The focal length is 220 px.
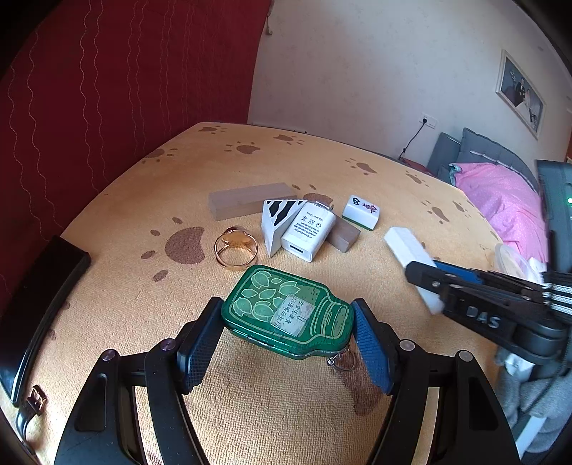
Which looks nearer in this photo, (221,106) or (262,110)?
(221,106)

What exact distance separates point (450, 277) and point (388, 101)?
169.5 centimetres

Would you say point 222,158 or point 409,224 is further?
point 222,158

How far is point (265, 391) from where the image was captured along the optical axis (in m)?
0.104

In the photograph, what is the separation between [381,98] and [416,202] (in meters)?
1.446

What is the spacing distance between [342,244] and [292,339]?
4.75 inches

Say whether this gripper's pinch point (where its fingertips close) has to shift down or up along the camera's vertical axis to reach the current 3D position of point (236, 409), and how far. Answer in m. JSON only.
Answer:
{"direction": "down", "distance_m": 0.055}

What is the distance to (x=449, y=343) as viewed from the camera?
0.141m

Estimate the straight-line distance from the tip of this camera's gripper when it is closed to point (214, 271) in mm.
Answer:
62

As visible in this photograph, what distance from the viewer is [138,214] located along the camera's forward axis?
0.185 m

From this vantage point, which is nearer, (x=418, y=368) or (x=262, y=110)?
(x=418, y=368)

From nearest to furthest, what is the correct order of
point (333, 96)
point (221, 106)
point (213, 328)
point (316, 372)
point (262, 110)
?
point (213, 328) < point (316, 372) < point (221, 106) < point (333, 96) < point (262, 110)

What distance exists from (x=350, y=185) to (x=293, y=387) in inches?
10.85

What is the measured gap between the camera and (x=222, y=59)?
535 millimetres

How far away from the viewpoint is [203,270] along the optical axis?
0.157m

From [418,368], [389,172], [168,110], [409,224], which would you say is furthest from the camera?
[389,172]

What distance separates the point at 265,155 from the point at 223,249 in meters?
0.215

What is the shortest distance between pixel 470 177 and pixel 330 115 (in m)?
1.148

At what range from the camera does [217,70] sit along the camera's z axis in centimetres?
52.8

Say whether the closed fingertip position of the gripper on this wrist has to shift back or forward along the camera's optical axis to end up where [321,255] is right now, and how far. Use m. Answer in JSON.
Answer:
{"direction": "forward", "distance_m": 0.061}

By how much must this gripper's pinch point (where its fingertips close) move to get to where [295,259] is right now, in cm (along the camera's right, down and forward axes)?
(0.7, -2.1, 5.2)

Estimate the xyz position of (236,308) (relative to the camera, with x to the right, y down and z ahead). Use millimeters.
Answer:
(-24, 32, 104)

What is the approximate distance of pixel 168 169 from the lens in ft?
0.843

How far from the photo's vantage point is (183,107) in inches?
15.22

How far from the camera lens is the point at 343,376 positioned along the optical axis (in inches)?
4.61

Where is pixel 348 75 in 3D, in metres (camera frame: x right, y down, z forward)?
(0.434, -1.174, 1.173)

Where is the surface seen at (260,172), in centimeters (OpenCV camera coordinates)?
(-3.4, -9.4, 28.3)
